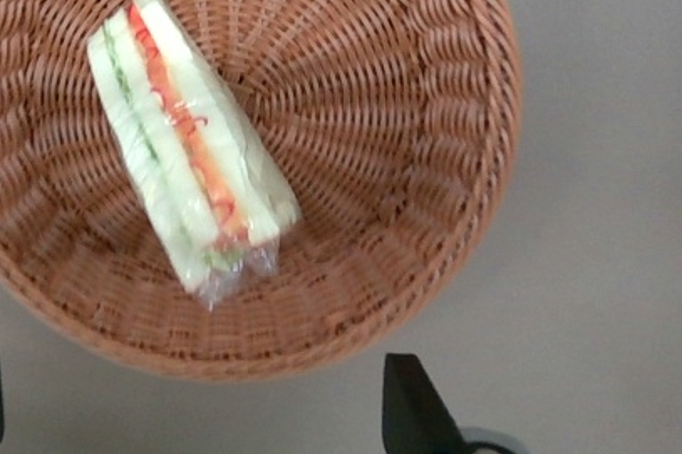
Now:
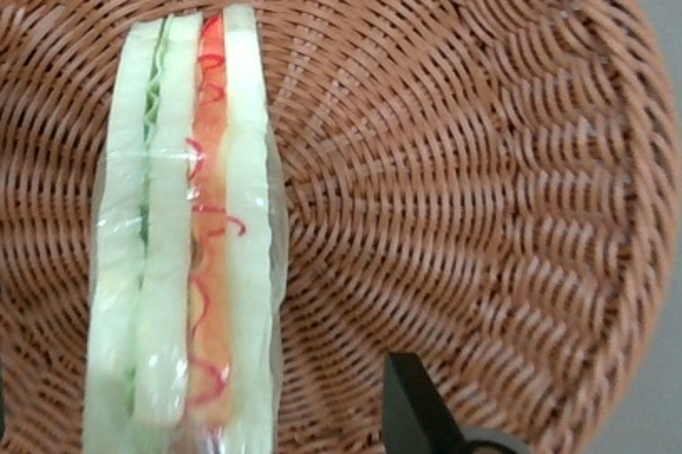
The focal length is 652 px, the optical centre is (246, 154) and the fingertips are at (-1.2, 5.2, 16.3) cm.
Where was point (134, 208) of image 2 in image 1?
[141, 144]
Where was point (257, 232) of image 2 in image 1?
[214, 118]
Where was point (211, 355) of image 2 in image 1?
[220, 197]
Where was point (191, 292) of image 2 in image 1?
[196, 171]
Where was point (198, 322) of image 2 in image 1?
[206, 184]
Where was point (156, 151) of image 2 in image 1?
[137, 106]
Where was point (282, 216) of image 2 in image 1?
[229, 103]
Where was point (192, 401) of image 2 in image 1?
[221, 224]
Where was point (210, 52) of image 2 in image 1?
[139, 29]
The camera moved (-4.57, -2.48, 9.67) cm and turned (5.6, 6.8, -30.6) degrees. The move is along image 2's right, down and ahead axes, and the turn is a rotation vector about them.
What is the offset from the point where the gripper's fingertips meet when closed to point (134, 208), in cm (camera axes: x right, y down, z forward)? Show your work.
In image 1: (141, 144)
Lens distortion: small
Without the rotation = (141, 144) rotated by (-5.6, -6.8, 30.6) degrees = (67, 131)
Parallax in y = 131 - 208 = -77 px
Pixels from centre = 131 - 154 = -23 px
Depth = (focal length × move down - pixels from centre × move ahead) / parallax = (652 × (-2.48) - (-23) × 9.67) / (-77) = (-1616.96 - (-222.41)) / (-77) = -1394.55 / (-77) = 18.1 cm
Right of the camera = (x - centre x) × depth / focal length = (134 - 246) × 18.1 / 652 = -3.1 cm
Down from the camera = (y - centre y) × depth / focal length = (208 - 154) × 18.1 / 652 = 1.5 cm
Offset = (right, down, depth) - fingertips = (-3.1, 1.5, 18.1) - (-1.2, 5.2, 16.3) = (-1.9, -3.7, 1.8) cm
If I closed now, would that point be between the fingertips? no
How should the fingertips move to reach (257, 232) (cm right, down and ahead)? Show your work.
In image 1: (214, 118)
Lens distortion: small
Without the rotation = (214, 118) rotated by (-5.6, -6.8, 30.6) degrees = (146, 147)
Parallax in x = 146 - 257 = -111 px
Pixels from centre = 146 - 246 = -100 px
Depth = (focal length × move right - pixels from centre × move ahead) / parallax = (652 × (-4.57) - (-100) × 9.67) / (-111) = (-2979.64 - (-967)) / (-111) = -2012.64 / (-111) = 18.1 cm
Right of the camera = (x - centre x) × depth / focal length = (257 - 246) × 18.1 / 652 = 0.3 cm
Down from the camera = (y - centre y) × depth / focal length = (232 - 154) × 18.1 / 652 = 2.2 cm
Offset = (right, down, depth) - fingertips = (0.3, 2.2, 18.1) - (-1.2, 5.2, 16.3) = (1.5, -3.0, 1.8) cm
If I closed now, would that point be between the fingertips? no
